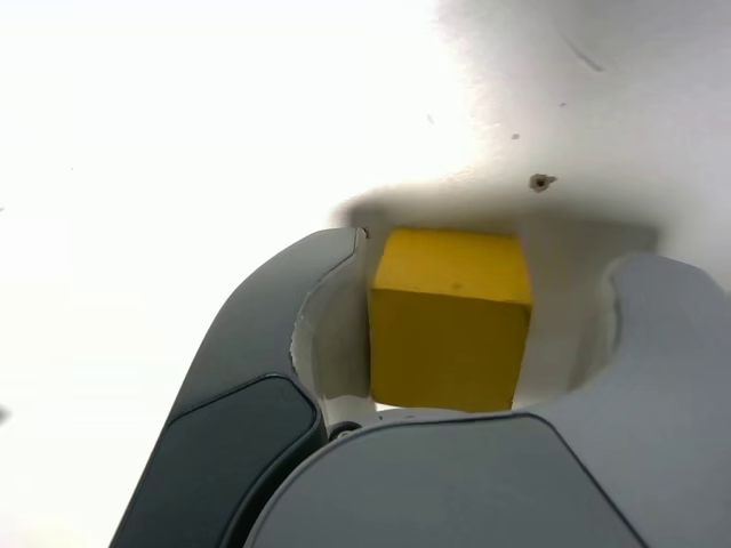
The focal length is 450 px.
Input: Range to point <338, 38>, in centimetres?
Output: about 12.3cm
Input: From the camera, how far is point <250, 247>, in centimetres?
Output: about 16.2cm
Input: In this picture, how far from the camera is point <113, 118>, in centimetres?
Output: about 14.8cm
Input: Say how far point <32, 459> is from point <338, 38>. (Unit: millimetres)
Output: about 301mm
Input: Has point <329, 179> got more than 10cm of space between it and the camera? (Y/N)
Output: Y
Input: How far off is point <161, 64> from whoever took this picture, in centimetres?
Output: about 13.6cm
